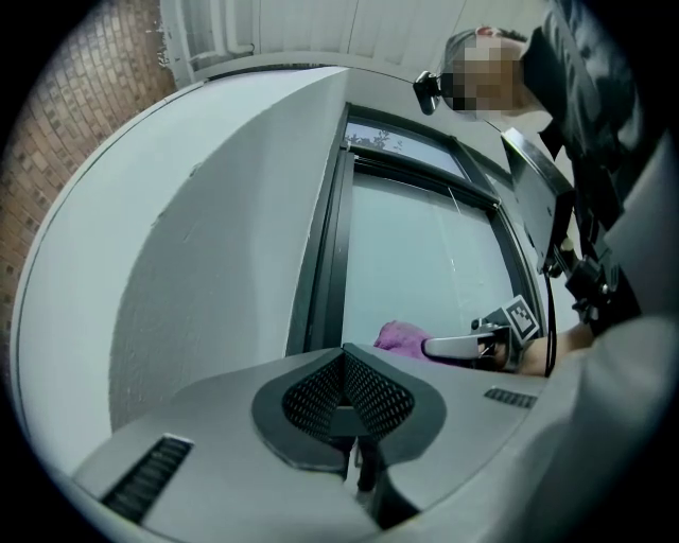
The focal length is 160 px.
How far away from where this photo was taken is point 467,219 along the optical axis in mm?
620

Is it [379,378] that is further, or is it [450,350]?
[450,350]

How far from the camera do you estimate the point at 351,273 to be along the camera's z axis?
431 millimetres

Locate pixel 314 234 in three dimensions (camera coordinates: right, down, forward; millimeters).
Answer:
(-59, -83, 354)

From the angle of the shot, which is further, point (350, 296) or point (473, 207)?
point (473, 207)

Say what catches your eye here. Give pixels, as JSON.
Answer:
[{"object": "cloth", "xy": [401, 335]}]

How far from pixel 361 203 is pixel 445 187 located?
41.7 centimetres

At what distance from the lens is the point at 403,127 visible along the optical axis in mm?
1023

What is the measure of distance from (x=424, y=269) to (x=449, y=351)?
34.3 centimetres

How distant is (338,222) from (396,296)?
25.1 cm

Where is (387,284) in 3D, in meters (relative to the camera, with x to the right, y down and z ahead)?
(0.130, 0.037, 0.432)

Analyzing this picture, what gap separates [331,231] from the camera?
38.5 cm

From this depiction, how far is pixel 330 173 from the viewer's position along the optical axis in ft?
1.507

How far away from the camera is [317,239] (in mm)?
353

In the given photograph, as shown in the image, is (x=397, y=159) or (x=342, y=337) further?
(x=397, y=159)

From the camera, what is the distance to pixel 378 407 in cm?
7.0

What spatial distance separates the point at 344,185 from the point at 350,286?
31.2cm

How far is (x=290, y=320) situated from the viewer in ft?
0.912
